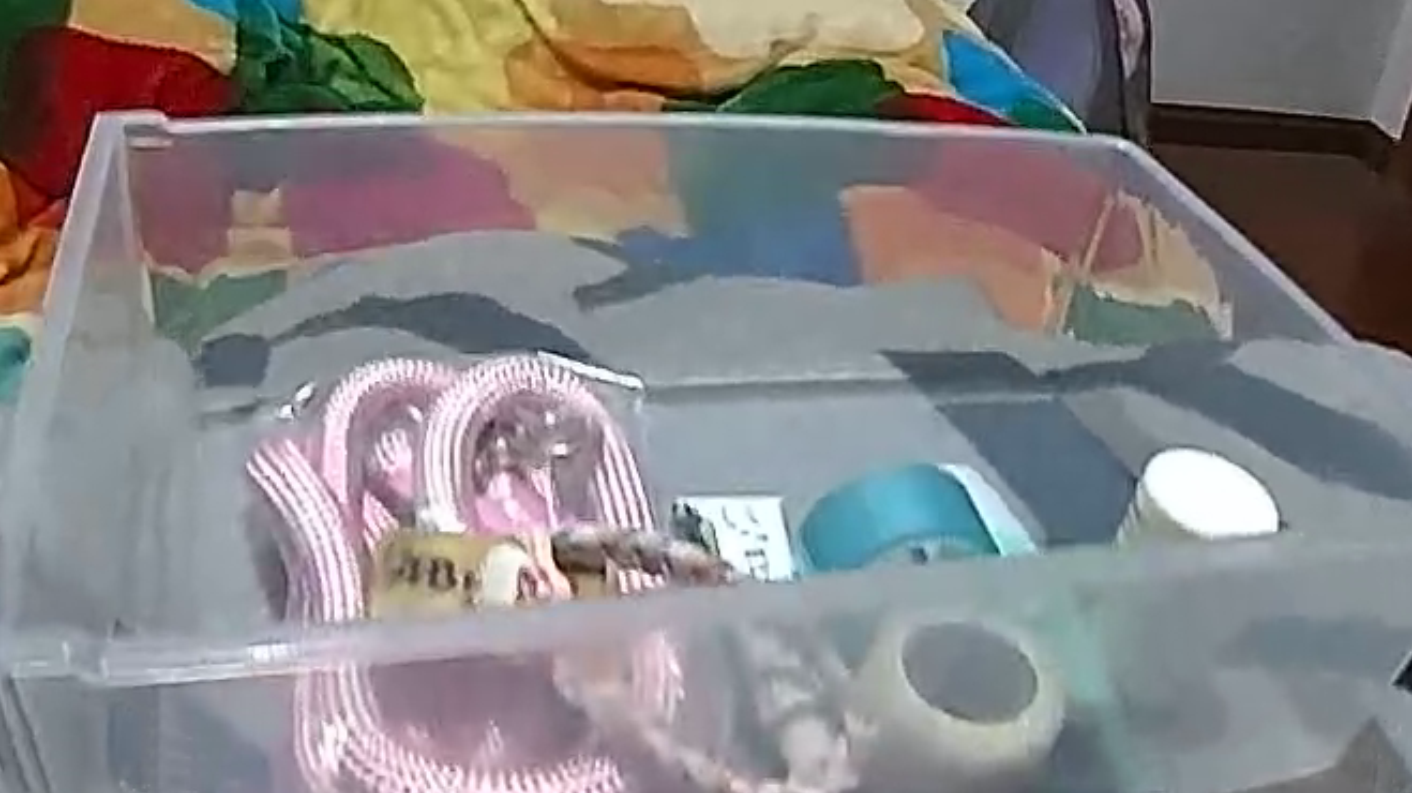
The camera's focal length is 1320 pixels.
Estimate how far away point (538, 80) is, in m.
0.830
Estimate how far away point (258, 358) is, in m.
0.298
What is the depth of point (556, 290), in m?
0.308
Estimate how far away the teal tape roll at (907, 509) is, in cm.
26.0
